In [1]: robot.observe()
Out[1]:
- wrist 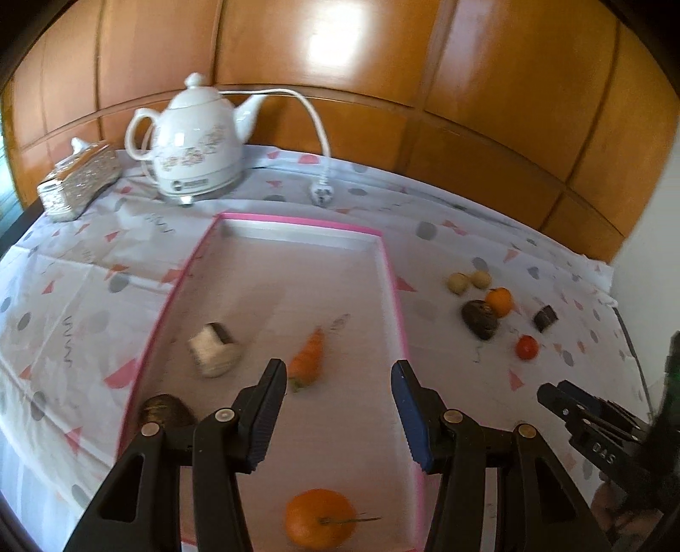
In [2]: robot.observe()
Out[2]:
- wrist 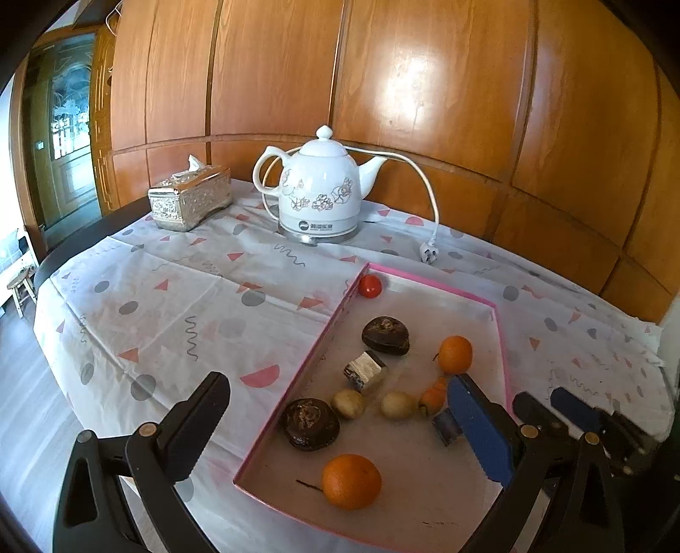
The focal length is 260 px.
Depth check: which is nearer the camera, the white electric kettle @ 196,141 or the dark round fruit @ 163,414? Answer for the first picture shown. the dark round fruit
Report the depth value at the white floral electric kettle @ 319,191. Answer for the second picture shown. approx. 38.1 centimeters
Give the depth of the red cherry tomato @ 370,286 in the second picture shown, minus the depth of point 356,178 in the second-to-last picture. -10.7 centimeters
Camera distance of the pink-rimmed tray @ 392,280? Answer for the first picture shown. approx. 23.4 centimeters
